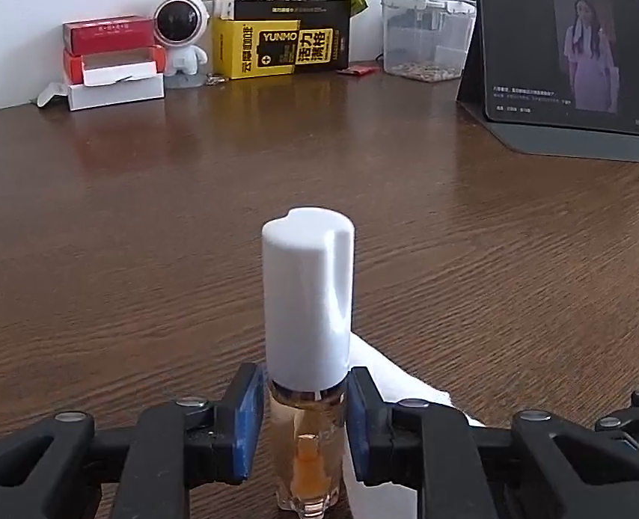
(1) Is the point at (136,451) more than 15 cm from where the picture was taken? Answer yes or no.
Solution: No
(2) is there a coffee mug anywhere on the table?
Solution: No, there's no coffee mug in view.
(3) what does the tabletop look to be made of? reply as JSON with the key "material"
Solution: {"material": "wood"}
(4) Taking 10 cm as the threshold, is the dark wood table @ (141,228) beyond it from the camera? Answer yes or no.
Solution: Yes
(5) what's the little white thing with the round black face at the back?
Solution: It looks like a small astronaut-style figure.
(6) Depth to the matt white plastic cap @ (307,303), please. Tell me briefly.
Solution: In camera coordinates, the matt white plastic cap @ (307,303) has a depth of 11.5 cm.
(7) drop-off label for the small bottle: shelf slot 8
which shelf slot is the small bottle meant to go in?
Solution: Shelf slot 8
